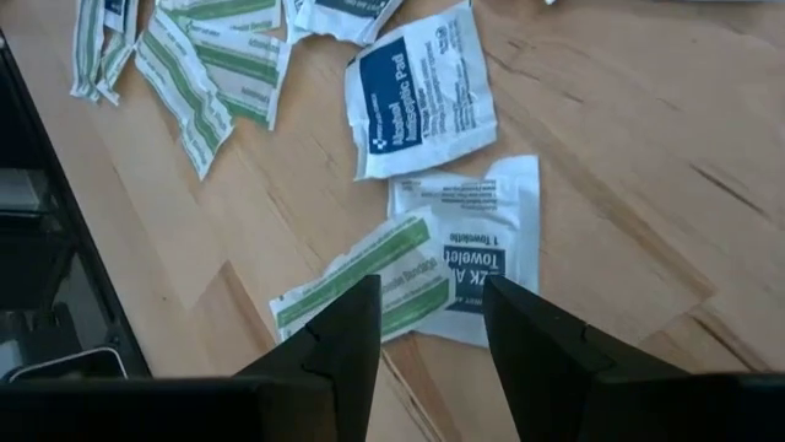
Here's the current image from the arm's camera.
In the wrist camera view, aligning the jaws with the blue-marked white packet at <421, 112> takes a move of 0 cm left and 4 cm up.
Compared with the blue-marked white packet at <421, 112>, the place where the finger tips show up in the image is lower.
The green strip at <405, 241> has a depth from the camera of 13 cm.
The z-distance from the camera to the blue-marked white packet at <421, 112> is 13 cm.
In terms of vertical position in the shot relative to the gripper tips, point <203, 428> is further down.
